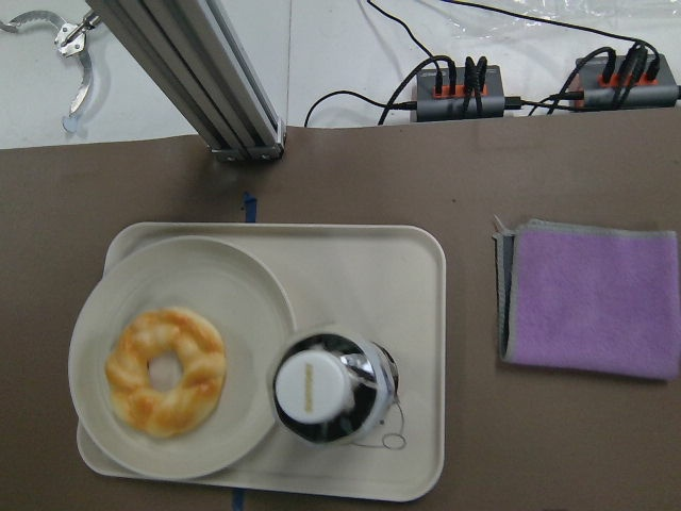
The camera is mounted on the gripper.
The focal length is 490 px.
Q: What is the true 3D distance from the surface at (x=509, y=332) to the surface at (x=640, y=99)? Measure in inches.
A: 12.0 inches
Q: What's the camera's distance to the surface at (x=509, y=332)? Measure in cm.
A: 40.2 centimetres
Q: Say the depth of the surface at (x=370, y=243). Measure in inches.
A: 17.1 inches
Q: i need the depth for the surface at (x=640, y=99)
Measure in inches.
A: 20.1 inches
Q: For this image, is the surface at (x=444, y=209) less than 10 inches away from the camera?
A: no
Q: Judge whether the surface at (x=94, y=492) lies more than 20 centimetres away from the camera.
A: yes
